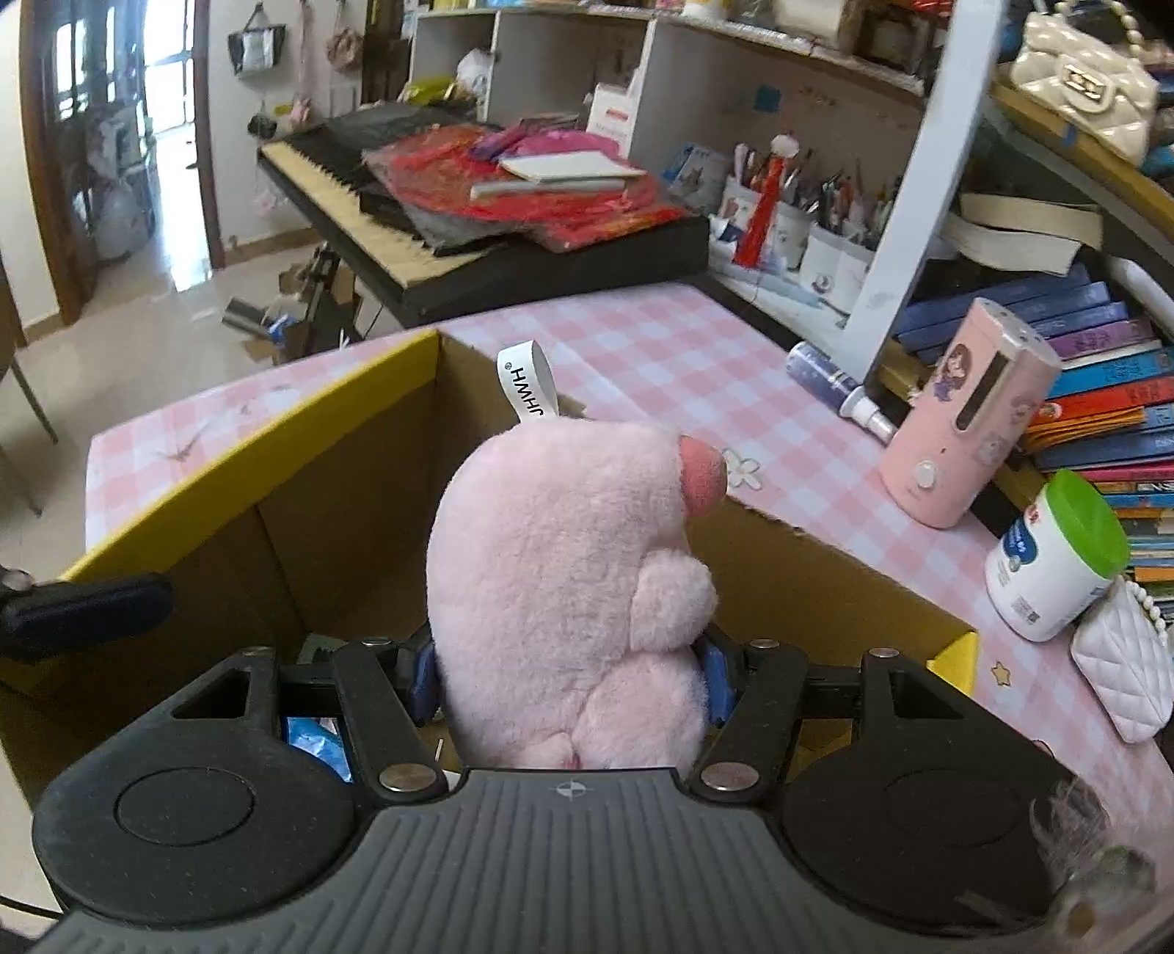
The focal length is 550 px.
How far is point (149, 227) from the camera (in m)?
2.132
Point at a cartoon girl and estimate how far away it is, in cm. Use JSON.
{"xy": [955, 369], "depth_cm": 30.4}
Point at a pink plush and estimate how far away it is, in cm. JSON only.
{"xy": [569, 594], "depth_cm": 10.0}
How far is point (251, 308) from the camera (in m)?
1.301
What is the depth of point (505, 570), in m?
0.101
